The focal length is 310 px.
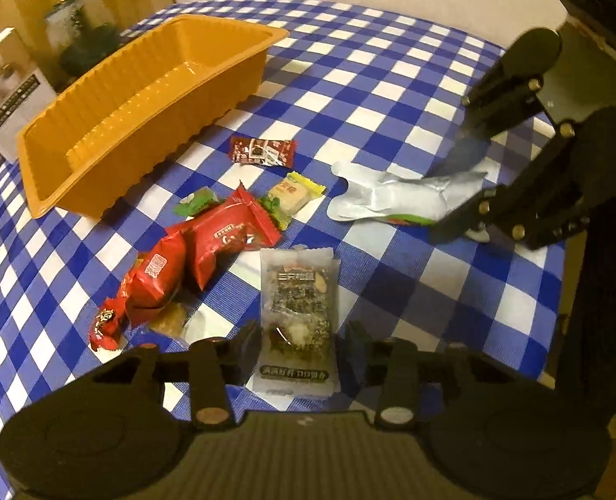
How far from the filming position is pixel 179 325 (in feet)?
0.595

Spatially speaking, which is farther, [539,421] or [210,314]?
[210,314]

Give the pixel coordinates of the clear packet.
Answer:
(297,315)

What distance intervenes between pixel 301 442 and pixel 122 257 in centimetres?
21.8

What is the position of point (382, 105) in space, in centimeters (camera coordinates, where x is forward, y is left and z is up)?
(26.7, -6.9, 13.4)

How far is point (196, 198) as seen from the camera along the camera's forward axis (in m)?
0.193

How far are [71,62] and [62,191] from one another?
41.2 centimetres

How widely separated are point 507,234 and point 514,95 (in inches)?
3.24

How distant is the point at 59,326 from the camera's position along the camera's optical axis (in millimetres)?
187

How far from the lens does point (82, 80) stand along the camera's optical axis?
26.2 cm

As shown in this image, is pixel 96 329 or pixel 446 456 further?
pixel 96 329

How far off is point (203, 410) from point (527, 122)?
14.08 inches

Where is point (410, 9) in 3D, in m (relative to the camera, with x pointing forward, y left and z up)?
(0.373, -0.164, 0.381)

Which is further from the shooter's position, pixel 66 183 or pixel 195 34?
pixel 195 34

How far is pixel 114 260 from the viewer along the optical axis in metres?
0.214

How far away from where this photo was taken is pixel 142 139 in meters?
0.213

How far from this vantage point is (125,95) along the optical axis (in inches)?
12.36

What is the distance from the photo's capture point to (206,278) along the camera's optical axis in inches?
7.43
